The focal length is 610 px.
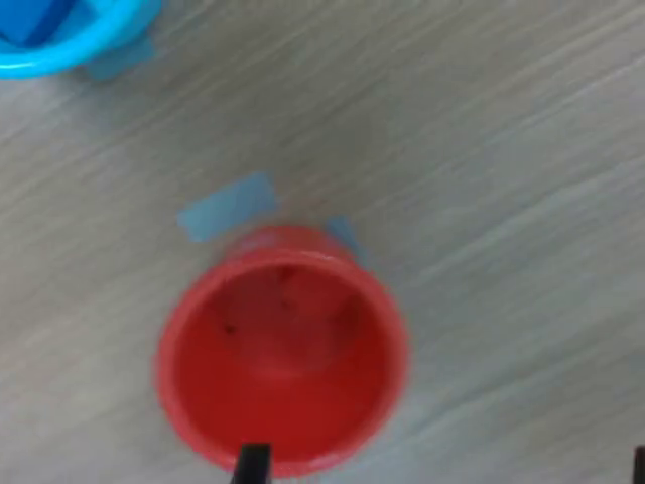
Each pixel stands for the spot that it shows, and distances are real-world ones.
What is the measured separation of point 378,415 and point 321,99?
138mm

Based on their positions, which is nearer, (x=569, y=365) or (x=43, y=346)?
(x=43, y=346)

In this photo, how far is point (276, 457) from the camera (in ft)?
0.812

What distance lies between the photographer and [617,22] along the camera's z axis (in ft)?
0.896

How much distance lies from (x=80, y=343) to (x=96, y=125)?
10.7 cm

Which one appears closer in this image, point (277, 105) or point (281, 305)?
point (277, 105)

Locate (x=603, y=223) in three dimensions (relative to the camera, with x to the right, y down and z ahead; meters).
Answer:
(0.137, -0.010, 0.302)

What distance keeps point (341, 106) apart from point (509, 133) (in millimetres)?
79

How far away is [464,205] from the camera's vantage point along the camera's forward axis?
0.294 m

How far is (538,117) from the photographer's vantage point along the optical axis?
284 millimetres

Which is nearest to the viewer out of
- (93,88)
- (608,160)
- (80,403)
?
(93,88)

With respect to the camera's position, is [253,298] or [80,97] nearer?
[80,97]

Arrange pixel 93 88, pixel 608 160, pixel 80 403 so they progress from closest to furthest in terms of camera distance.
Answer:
pixel 93 88 < pixel 608 160 < pixel 80 403

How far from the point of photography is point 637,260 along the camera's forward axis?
1.013ft

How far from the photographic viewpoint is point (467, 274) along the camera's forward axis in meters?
0.305

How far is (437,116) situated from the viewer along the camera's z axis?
28.1cm

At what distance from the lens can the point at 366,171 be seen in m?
0.286

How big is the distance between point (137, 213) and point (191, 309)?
82mm

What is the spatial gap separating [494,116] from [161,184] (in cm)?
15.5

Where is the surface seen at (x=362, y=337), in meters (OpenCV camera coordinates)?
(0.019, 0.044, 0.287)

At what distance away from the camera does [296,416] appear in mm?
276

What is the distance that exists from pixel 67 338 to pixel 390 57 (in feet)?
0.663

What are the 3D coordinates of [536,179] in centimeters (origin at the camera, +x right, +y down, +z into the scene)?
(10.2, -3.0, 29.3)
